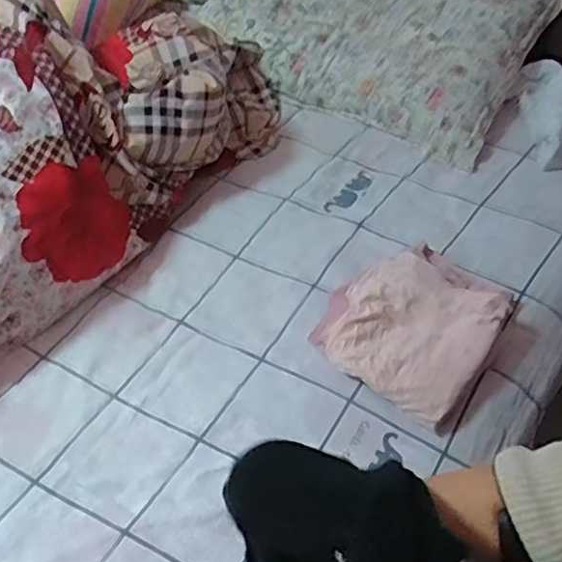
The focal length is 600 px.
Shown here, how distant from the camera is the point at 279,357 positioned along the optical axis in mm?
930

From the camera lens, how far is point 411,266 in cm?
95.7

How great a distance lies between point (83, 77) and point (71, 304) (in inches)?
13.93

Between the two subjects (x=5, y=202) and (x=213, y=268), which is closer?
(x=5, y=202)

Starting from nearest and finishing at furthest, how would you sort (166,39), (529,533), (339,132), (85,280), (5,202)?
(529,533) → (5,202) → (85,280) → (166,39) → (339,132)

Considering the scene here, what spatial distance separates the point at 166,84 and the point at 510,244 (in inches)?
26.20

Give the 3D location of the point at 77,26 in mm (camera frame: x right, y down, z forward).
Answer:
(-420, -522, 1255)

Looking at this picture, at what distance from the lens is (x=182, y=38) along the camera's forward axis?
1.071 metres

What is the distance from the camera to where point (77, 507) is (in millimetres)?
765

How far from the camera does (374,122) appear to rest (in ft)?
4.090

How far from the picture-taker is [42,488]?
78.1 centimetres

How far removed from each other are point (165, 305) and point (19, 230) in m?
0.252

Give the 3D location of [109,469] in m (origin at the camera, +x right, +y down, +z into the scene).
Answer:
(-0.235, 0.259, 0.798)

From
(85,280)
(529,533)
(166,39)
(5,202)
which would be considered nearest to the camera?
(529,533)

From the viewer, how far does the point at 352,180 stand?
1154mm

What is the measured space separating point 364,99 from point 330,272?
414 mm

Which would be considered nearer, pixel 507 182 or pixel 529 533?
pixel 529 533

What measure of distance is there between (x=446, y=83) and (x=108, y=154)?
2.093 ft

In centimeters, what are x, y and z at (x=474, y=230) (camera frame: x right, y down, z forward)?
(34.5, -8.9, 110.2)

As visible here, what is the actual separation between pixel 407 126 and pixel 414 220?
21.3cm

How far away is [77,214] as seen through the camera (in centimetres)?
91.4

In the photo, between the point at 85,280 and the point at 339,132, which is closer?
the point at 85,280

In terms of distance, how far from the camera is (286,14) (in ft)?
4.372
